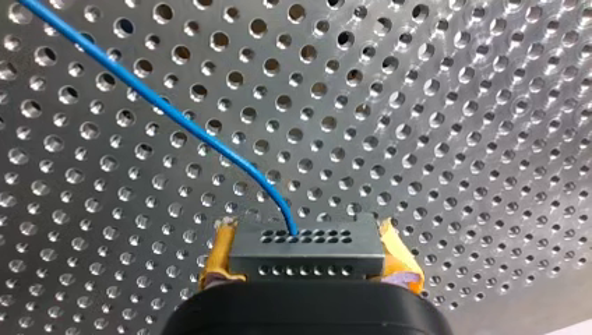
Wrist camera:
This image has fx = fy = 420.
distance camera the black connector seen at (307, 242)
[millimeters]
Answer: roughly 119 millimeters
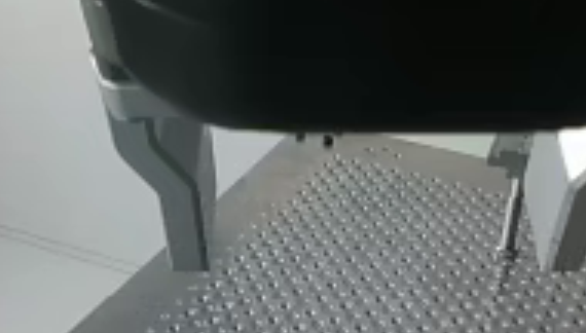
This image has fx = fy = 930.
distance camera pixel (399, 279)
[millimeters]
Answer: roughly 725 millimeters
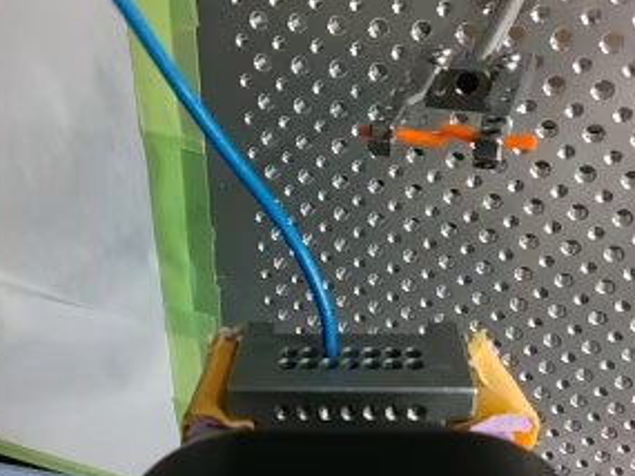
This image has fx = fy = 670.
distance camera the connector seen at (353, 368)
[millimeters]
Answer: roughly 113 millimeters
